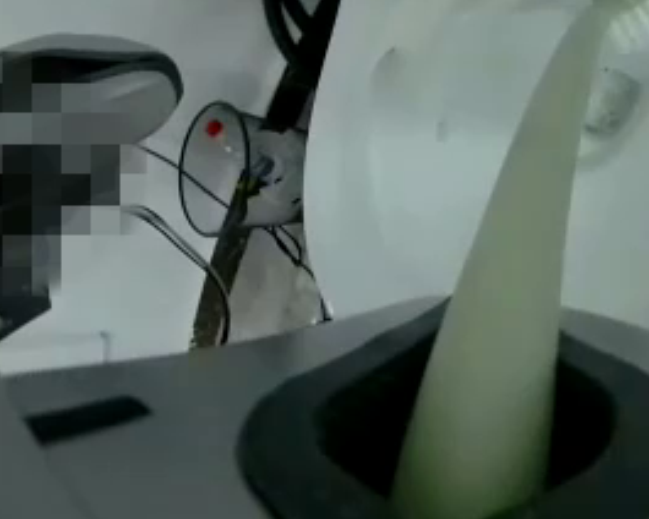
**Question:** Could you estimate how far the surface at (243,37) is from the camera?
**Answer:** 691 millimeters

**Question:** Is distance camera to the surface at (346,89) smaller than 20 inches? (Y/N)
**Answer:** Y

